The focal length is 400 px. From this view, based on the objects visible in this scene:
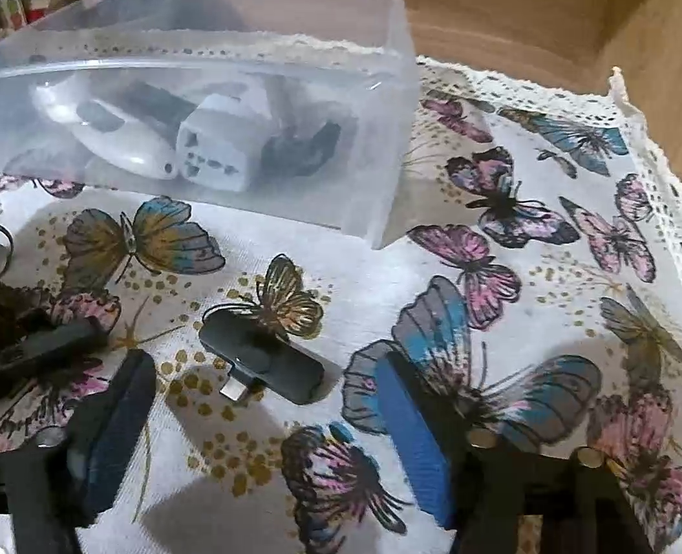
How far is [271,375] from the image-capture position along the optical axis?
0.126 metres

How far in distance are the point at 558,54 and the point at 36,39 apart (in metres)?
0.455

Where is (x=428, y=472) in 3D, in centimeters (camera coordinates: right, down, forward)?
(2.1, 4.2, 7.9)

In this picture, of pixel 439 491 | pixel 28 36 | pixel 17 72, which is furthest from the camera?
pixel 28 36

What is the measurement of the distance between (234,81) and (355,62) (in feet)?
0.640

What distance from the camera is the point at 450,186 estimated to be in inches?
7.83

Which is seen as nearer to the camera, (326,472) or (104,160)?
(326,472)

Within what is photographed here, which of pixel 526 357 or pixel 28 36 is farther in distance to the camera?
pixel 28 36

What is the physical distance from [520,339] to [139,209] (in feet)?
0.569

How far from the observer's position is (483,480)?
0.067 metres

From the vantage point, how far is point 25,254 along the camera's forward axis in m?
0.140

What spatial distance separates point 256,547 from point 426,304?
0.104 m

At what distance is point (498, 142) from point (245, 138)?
173 mm

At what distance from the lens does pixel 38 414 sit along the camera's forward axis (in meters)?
0.101

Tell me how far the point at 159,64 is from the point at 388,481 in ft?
0.517

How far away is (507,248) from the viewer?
0.587ft

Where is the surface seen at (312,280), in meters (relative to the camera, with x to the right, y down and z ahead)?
(-0.011, 0.001, 0.153)

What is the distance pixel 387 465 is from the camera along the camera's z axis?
11.3 centimetres

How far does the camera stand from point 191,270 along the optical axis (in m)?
0.148

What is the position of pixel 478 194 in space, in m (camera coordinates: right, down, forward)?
(0.074, -0.042, 0.200)

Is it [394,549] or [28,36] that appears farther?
[28,36]

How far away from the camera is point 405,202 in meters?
0.186

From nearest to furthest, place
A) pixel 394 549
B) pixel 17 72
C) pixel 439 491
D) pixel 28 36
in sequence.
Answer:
pixel 439 491 < pixel 394 549 < pixel 17 72 < pixel 28 36
